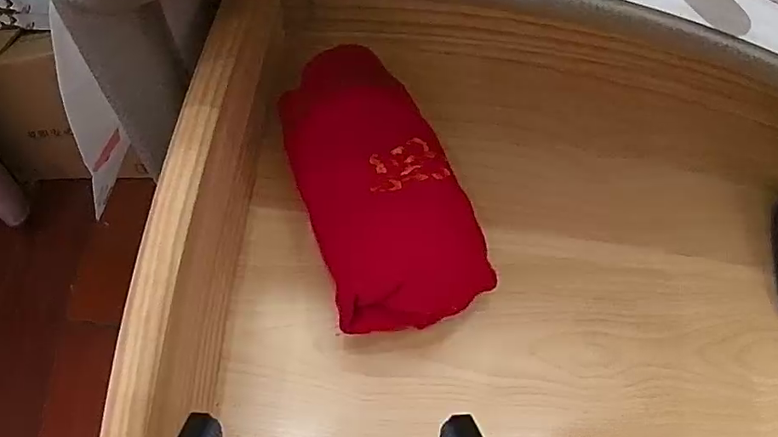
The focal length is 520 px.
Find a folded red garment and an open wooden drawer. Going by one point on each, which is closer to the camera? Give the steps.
Folded red garment: pixel (389, 200), depth ~ 19.5 cm
Open wooden drawer: pixel (168, 242), depth ~ 16.6 cm
Depths: 16.6 < 19.5
Answer: open wooden drawer
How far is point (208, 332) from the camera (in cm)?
20.2
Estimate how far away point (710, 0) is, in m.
0.116
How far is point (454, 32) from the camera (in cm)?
26.7
